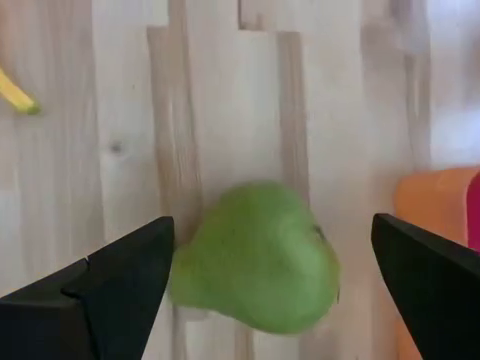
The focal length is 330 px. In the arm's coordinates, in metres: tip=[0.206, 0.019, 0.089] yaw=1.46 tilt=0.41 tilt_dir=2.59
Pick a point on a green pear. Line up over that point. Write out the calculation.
Green pear: pixel (255, 273)
Going straight down, the gripper lands at: (254, 218)
Gap right in the image ≈ 0.000 m
Gap up in the image ≈ -0.024 m
Image right, in the arm's axes = (cos(yaw), sin(yaw)) = (cos(1.46), sin(1.46)) = (0.111, 0.994)
Image up, in the arm's axes = (-sin(yaw), cos(yaw)) = (-0.994, 0.111)
Move = gap right · image right + gap up · image up = 0.000 · (0.111, 0.994) + (-0.024) · (-0.994, 0.111) = (0.024, -0.003) m
New position = tip + move = (0.206, 0.019) + (0.024, -0.003) = (0.230, 0.016) m
Distance to move = √(0.024² + (-0.003)²) = 0.024 m
Already lined up (within 0.02 m)? 0.024 ≥ 0.02, so no
